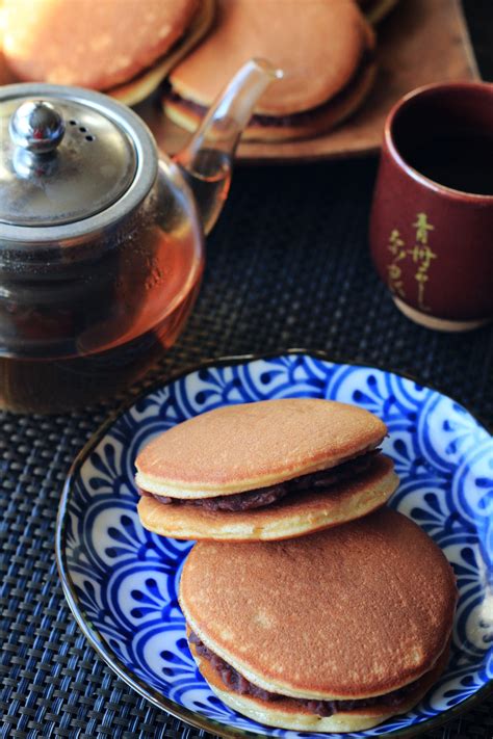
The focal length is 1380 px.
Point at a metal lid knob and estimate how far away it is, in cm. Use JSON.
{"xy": [36, 127], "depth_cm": 50.7}
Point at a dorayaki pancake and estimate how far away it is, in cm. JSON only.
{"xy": [325, 616], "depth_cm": 48.4}
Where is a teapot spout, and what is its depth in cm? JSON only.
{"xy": [223, 138], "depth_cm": 61.3}
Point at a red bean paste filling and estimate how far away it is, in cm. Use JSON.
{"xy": [280, 489], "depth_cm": 49.1}
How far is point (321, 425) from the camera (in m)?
0.510
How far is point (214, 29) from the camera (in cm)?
70.6
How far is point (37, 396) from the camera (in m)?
0.567
